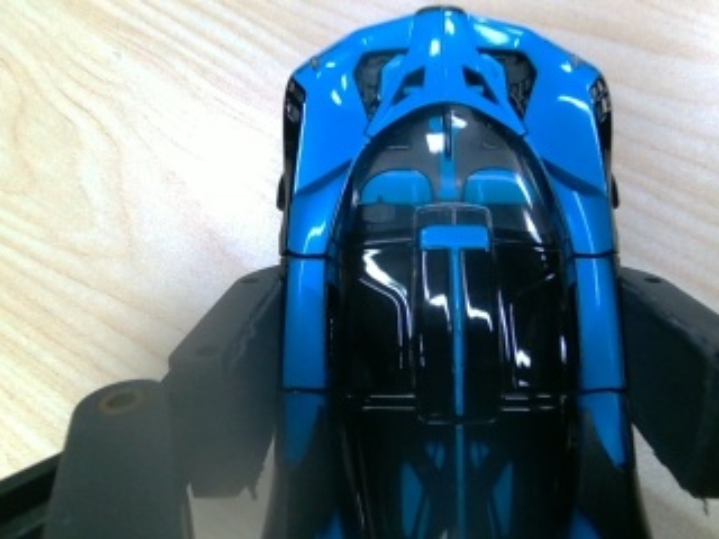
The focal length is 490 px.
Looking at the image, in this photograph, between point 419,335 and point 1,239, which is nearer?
point 419,335

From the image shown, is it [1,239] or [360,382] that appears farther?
[1,239]

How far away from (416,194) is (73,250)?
10.0 centimetres

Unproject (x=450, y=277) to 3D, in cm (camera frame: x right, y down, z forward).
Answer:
(1.4, 0.1, 7.6)

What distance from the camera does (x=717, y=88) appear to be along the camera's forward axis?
0.125 metres

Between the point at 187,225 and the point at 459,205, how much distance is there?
0.081m

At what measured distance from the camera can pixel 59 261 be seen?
5.27 inches

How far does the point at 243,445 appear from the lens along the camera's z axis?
7.0 cm

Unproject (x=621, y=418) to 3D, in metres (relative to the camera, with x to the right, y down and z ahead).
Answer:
(0.041, 0.024, 0.074)

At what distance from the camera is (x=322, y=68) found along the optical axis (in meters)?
0.088

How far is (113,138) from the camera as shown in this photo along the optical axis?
0.472 ft

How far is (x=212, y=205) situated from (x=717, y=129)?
0.446 feet

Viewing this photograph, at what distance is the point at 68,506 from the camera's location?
0.154ft

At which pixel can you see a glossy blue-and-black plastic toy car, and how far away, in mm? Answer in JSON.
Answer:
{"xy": [450, 225], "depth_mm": 78}

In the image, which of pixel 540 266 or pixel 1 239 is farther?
pixel 1 239

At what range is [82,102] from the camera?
0.149m

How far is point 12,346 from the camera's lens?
128 mm

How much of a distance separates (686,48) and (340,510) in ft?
0.487
